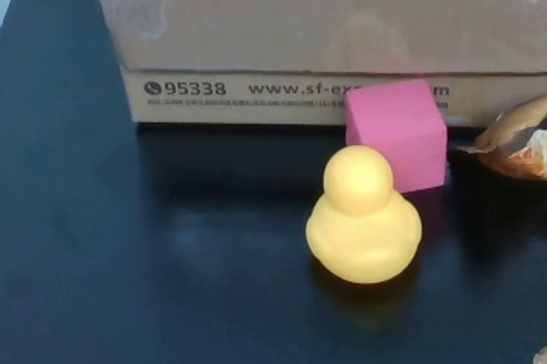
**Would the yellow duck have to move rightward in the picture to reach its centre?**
no

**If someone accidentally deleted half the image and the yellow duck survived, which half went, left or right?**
left

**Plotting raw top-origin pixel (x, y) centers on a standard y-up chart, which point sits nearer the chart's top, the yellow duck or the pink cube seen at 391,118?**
the yellow duck

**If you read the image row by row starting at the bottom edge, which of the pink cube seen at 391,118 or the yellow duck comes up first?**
the yellow duck

